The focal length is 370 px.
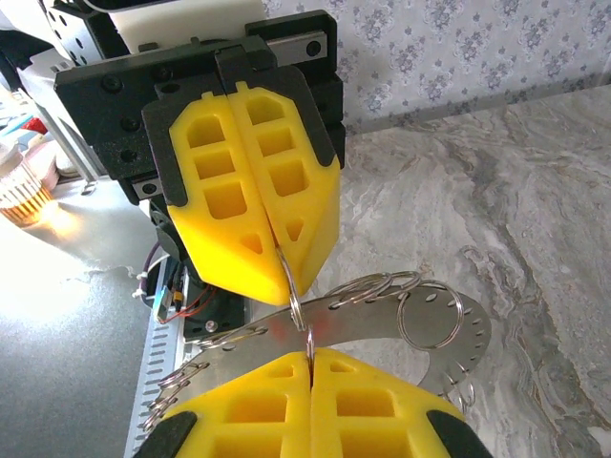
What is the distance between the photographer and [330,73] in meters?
0.159

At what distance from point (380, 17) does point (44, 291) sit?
0.653m

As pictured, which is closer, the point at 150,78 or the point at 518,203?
the point at 150,78

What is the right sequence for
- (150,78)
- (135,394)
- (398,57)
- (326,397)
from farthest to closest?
1. (398,57)
2. (135,394)
3. (150,78)
4. (326,397)

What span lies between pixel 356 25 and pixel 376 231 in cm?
34.7

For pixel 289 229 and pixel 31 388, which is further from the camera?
pixel 31 388

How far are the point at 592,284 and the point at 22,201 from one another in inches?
31.64

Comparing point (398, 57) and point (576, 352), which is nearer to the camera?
point (576, 352)

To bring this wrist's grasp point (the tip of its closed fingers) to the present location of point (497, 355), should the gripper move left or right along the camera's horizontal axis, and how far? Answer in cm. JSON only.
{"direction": "right", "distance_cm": 18.9}

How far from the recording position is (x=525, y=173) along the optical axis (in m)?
0.543

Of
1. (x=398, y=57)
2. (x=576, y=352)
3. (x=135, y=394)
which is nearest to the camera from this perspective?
(x=576, y=352)

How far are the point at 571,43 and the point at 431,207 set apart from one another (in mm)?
461

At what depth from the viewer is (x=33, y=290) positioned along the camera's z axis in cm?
52.1

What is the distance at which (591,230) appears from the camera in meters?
0.455

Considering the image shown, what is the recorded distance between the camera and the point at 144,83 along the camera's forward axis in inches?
4.96

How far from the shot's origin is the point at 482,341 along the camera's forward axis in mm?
143

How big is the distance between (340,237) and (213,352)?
0.393m

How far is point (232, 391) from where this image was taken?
7.2 centimetres

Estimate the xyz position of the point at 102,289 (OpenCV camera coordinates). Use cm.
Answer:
(-27.8, 8.2, 50.4)

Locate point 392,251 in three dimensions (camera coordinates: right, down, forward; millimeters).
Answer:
(110, 28, 478)

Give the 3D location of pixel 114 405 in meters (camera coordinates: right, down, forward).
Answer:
(-0.203, 0.187, 0.390)

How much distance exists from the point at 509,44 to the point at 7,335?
0.898 meters

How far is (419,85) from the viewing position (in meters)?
0.689

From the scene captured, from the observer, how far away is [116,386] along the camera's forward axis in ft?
1.328

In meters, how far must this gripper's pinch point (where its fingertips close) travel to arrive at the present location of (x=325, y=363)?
0.012

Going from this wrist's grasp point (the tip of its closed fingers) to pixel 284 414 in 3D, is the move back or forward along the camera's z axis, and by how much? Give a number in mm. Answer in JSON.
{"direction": "back", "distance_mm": 22}

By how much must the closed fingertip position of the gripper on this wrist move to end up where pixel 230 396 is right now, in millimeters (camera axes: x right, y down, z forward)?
(-16, -4, -23)
